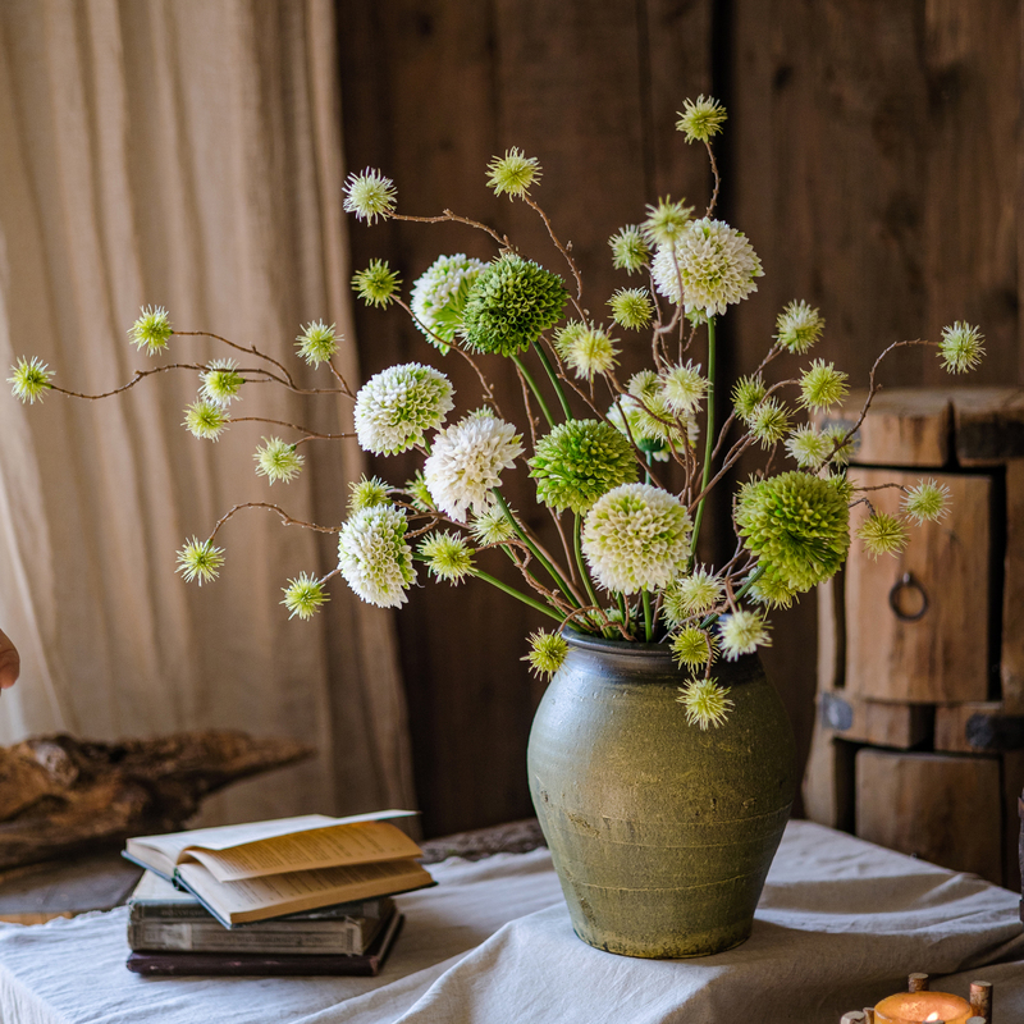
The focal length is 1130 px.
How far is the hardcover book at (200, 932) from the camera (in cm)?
99.8
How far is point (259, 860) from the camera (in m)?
1.026
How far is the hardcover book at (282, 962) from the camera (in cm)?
99.2
